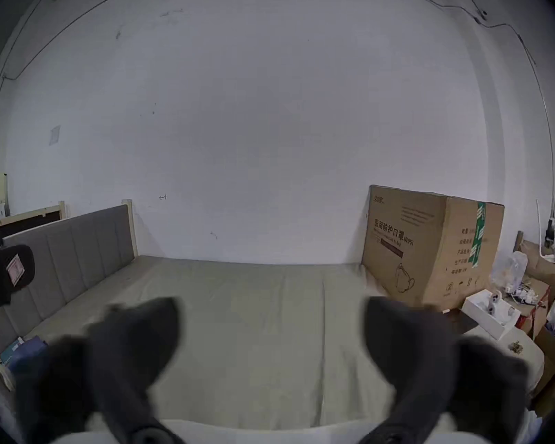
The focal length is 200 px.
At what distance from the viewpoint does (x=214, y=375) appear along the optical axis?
404 mm

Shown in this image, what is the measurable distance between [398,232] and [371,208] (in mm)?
312

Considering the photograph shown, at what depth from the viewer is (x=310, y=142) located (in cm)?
101.1

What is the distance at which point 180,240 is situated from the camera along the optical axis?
3.660 feet

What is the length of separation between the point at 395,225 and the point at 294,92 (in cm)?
88.0

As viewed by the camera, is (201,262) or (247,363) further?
(201,262)

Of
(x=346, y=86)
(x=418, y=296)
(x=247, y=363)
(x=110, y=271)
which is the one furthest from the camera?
(x=346, y=86)

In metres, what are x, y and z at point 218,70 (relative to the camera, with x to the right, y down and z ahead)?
(-0.339, -0.891, 0.891)

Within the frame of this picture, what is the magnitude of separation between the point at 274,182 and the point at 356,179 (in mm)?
479

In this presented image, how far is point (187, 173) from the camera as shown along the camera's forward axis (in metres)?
1.028

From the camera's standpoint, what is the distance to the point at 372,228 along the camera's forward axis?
1.059 m

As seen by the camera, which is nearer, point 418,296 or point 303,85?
point 418,296

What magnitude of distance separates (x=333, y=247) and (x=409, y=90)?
1.181 meters

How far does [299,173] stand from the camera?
1.048 metres

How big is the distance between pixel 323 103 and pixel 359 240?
841 mm

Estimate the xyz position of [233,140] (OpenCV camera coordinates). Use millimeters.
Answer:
(-239, -446, 997)

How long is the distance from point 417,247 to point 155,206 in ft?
4.569

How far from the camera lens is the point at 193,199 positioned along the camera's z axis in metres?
1.064

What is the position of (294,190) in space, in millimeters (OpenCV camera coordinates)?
(92, -171, 1069)

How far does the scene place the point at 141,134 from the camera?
95.3 centimetres

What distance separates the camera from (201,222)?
1095 mm

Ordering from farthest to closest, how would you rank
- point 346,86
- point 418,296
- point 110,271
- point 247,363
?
1. point 346,86
2. point 110,271
3. point 418,296
4. point 247,363
